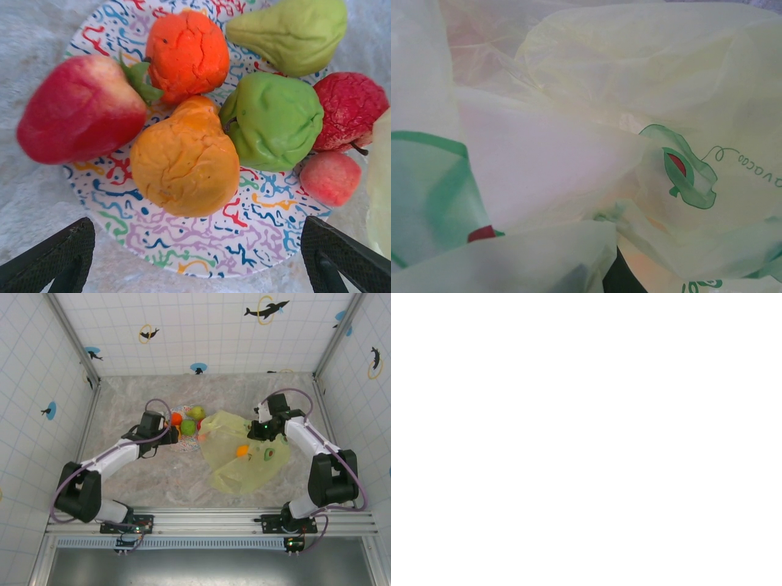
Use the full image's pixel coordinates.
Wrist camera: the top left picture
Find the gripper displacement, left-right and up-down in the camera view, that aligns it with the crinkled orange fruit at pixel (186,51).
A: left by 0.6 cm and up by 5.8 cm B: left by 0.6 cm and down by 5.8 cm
A
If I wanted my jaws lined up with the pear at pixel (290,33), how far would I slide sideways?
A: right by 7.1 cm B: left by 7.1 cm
A
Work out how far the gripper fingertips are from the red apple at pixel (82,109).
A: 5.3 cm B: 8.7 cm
B
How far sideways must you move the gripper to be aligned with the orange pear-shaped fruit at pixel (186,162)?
left by 0.6 cm
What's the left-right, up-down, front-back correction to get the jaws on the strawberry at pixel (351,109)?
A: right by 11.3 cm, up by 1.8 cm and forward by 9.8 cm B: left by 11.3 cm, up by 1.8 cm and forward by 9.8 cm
A
